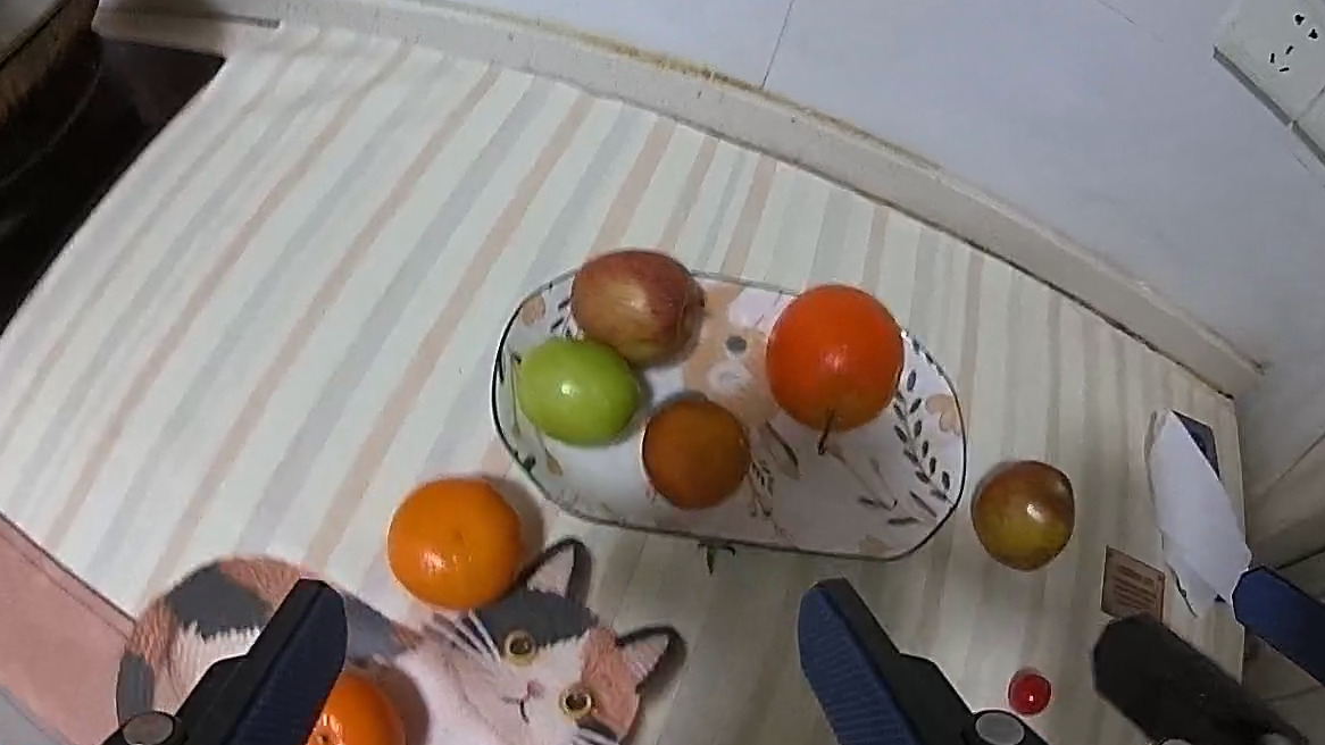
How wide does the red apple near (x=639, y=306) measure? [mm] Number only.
70
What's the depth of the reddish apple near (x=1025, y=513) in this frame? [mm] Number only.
327
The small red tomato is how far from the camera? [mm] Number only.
312
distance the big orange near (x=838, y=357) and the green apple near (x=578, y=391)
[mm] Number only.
130
